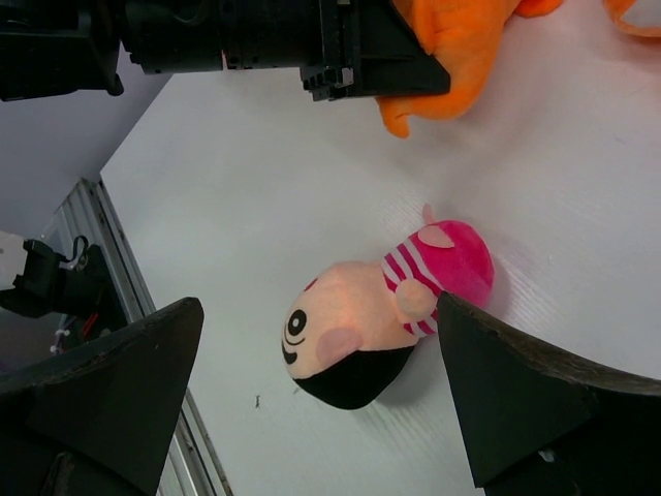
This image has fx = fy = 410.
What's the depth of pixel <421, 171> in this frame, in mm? around 386 millimetres
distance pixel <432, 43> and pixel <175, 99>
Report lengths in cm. around 53.7 centimetres
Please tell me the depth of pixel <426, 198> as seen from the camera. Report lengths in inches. around 14.8 inches
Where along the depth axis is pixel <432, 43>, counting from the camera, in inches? around 10.7 inches
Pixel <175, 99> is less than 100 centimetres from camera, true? yes
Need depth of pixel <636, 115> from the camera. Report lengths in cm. around 30.3 centimetres
